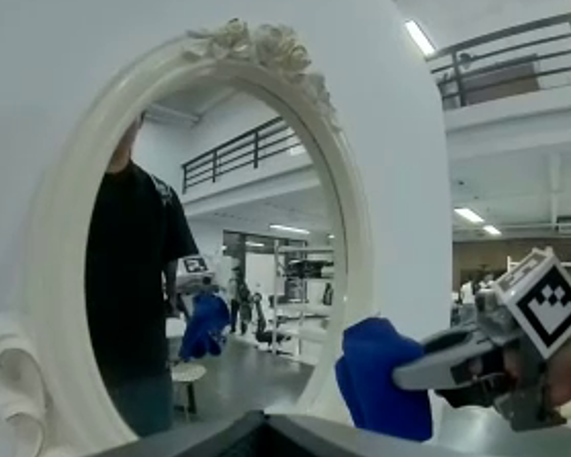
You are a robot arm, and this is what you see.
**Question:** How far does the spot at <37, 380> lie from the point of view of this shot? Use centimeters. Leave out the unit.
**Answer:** 20.2

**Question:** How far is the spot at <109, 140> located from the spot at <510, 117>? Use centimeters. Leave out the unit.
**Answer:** 334.9

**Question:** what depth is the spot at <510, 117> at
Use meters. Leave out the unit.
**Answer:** 2.537

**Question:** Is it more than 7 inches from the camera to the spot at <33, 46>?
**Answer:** Yes.

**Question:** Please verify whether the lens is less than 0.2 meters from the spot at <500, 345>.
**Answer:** No.

